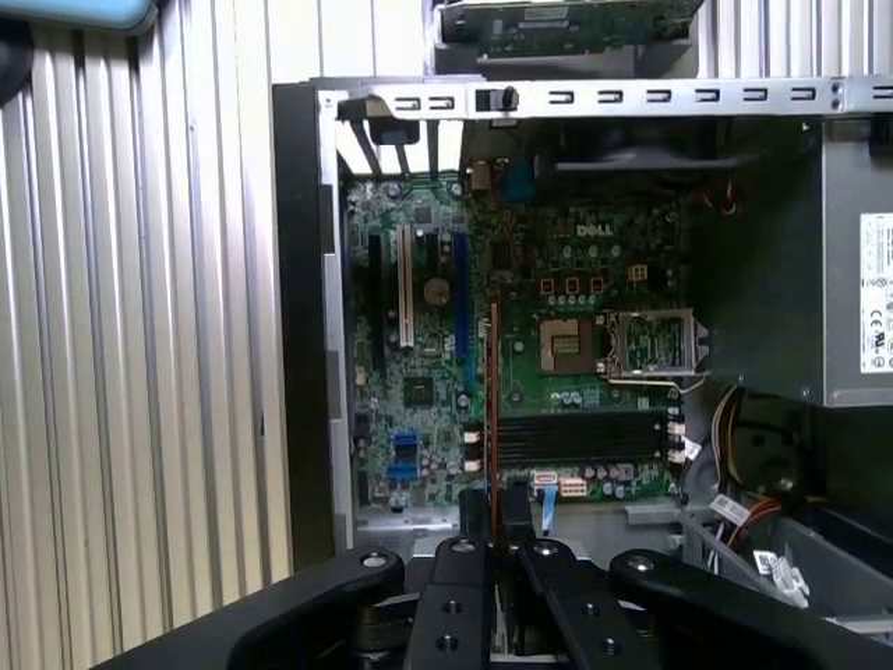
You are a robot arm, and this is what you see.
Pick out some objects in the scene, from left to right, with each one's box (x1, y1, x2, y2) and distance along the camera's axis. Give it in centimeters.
1. green motherboard: [346, 177, 691, 511]; 40.5 cm
2. green circuit board: [347, 180, 481, 509]; 40.5 cm
3. green circuit board: [465, 0, 703, 57]; 35.7 cm
4. green circuit board: [470, 202, 684, 416]; 40.4 cm
5. green circuit board: [501, 461, 671, 502]; 41.4 cm
6. light blue plastic object: [541, 484, 558, 536]; 39.3 cm

